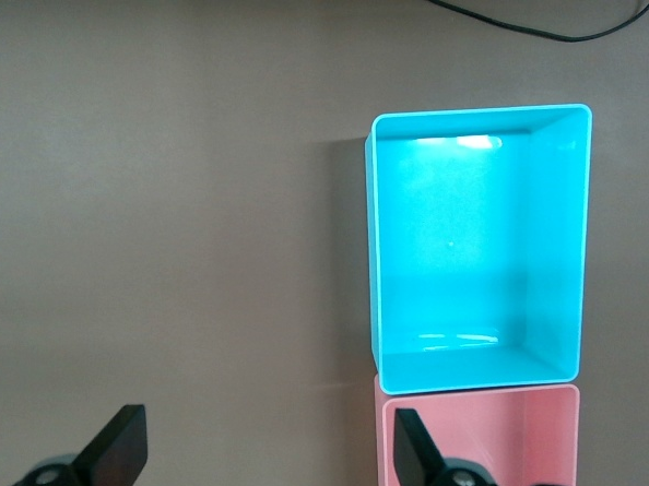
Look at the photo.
**Question:** From the wrist camera, does the blue bin at (474,377) show up left or right of the gripper?
**Answer:** Right

**Question:** Estimate how much forward motion is left before the fingertips draw level with the blue bin at (474,377).
**Answer:** About 34.0 cm

